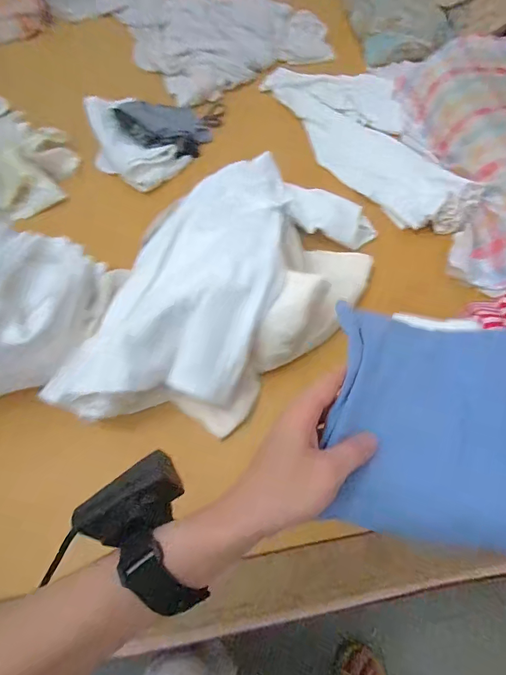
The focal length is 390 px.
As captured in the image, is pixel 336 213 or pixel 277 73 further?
pixel 277 73

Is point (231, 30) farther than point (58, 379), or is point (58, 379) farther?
point (231, 30)

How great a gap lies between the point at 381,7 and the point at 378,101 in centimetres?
44.6

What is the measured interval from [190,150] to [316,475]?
0.83 meters

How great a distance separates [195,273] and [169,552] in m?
0.40

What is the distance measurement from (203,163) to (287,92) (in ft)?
0.95

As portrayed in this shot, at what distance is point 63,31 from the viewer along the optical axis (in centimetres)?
128.6

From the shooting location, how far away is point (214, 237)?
0.60 meters

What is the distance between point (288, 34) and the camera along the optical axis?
107.5 cm

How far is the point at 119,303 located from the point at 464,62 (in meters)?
0.85

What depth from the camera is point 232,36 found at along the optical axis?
104.8 centimetres

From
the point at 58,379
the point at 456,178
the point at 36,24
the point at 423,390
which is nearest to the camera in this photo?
the point at 423,390

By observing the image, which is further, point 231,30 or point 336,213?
point 231,30

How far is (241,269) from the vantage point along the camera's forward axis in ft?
1.80

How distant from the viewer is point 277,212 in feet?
2.06

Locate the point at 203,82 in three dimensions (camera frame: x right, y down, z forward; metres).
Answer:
(-0.133, -0.678, 1.019)

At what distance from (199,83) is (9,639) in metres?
1.16

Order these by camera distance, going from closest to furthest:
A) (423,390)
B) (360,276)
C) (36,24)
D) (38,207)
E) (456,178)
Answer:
1. (423,390)
2. (360,276)
3. (456,178)
4. (38,207)
5. (36,24)

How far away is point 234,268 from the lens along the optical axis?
549 mm

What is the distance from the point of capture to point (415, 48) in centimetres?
96.1

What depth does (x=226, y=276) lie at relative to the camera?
54.4 cm

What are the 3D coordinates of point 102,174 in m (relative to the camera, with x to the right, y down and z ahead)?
(-0.361, -0.389, 0.920)

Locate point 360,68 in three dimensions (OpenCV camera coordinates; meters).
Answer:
(0.288, -0.719, 1.023)
